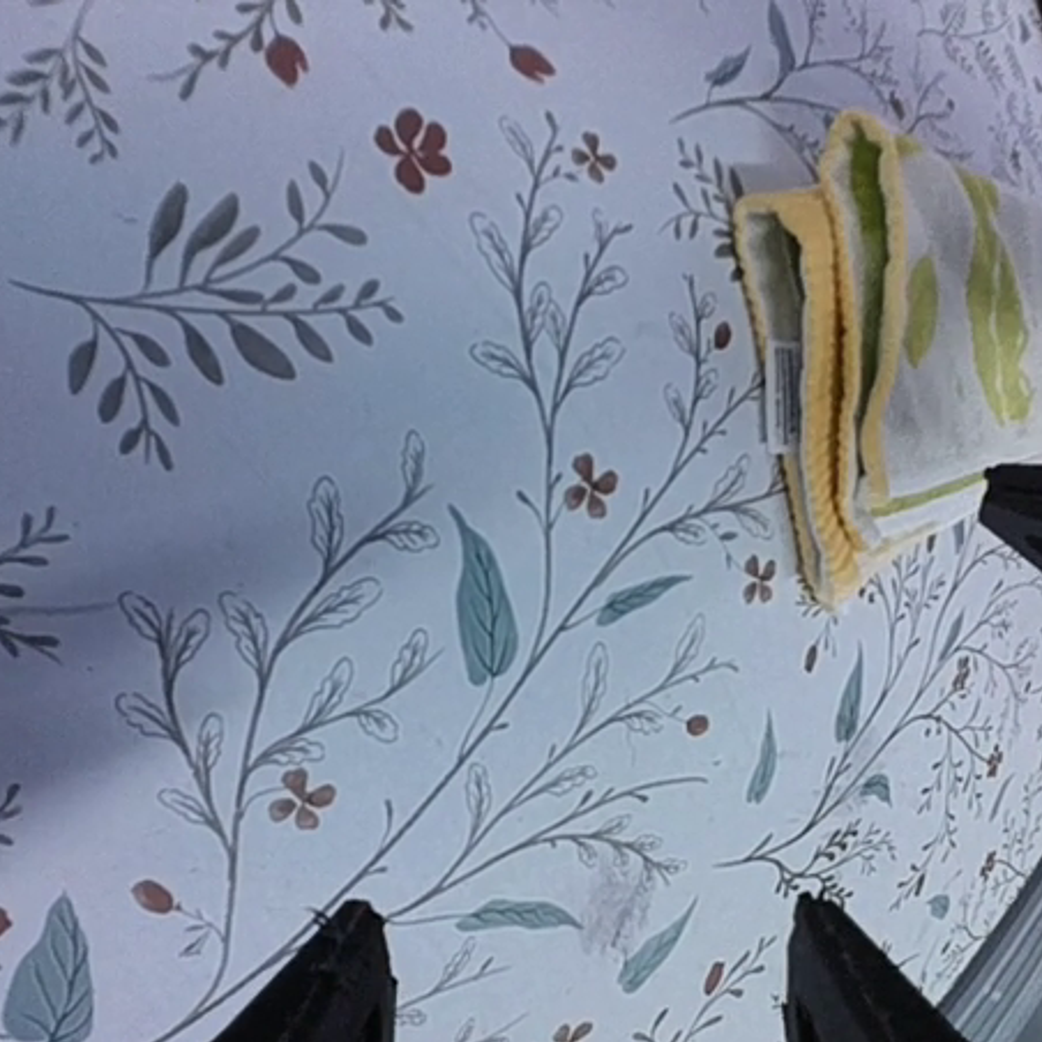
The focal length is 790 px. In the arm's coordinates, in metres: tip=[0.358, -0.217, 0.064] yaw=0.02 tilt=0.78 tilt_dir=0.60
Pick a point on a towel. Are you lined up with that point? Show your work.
Towel: at (904, 282)
Spot straight below the gripper: (386, 801)
Gap right in the picture ≈ 0.140 m
Gap up in the picture ≈ 0.118 m
Picture right, in the arm's axes = (cos(yaw), sin(yaw)) = (cos(0.02), sin(0.02)) = (1.000, 0.020)
Picture up, in the arm's axes = (-sin(yaw), cos(yaw)) = (-0.020, 1.000)
Move = gap right * picture right + gap up * picture up = 0.140 * (1.000, 0.020) + 0.118 * (-0.020, 1.000) = (0.138, 0.121) m
Goal = tip + move = (0.358, -0.217) + (0.138, 0.121) = (0.496, -0.096) m
Length of the move = sqrt(0.138^2 + 0.121^2) = 0.184 m
Lined up (within 0.02 m)? 0.184 >= 0.02, so no
